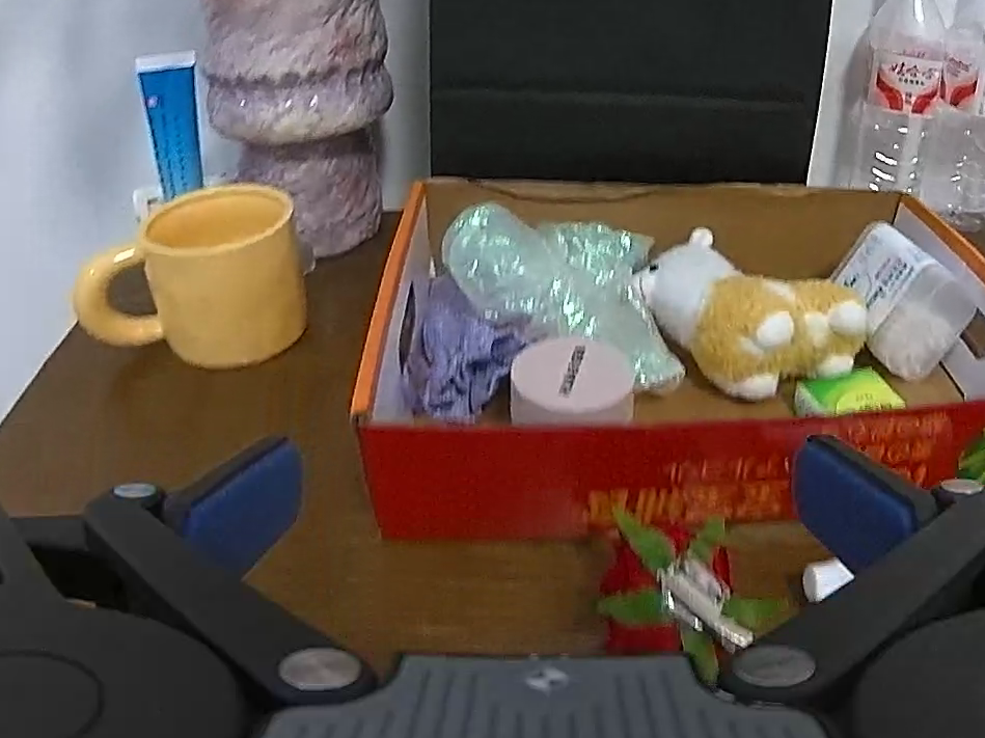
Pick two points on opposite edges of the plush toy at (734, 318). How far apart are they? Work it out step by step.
Actual span ≈ 13.1 cm
Edges: (636, 277), (850, 368)
Span in pixels = sqrt((850 - 636)^2 + (368 - 277)^2) = 233 px
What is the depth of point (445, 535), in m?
0.307
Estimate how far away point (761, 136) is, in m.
0.492
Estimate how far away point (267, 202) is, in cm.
45.3
